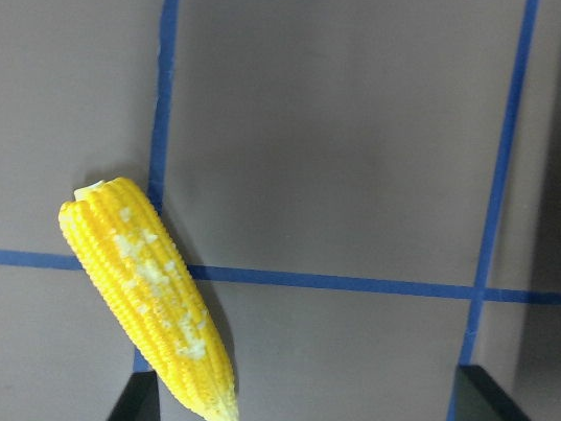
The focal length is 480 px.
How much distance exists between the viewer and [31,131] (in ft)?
0.961

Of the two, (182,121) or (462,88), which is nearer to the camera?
(182,121)

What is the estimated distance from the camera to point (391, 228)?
35.0cm

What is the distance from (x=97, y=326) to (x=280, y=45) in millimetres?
223

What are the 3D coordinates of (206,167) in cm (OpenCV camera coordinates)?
(-4.9, -2.8, 31.7)

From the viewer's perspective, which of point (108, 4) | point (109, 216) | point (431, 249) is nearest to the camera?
point (109, 216)

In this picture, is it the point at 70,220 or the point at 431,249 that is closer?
the point at 70,220

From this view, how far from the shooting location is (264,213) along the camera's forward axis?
331mm

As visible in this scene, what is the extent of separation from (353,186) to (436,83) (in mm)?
90

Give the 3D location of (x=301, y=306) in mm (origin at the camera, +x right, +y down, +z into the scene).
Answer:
(15, 69, 349)

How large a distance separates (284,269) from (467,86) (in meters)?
0.180

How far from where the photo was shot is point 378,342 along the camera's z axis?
1.202 feet

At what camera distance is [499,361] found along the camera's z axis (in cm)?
39.0

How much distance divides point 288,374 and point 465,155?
0.669 feet

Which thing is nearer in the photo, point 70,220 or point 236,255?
point 70,220

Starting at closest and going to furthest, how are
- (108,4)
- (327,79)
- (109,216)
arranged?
(109,216), (108,4), (327,79)

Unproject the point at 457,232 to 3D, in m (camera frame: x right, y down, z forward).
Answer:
(0.130, 0.016, 0.361)

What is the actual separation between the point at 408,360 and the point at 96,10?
326 millimetres

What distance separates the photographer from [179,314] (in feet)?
0.950

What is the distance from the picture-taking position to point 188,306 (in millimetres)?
295

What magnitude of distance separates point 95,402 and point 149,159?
176 millimetres

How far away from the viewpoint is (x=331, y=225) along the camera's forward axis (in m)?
0.341

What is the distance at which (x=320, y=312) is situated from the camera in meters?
0.353
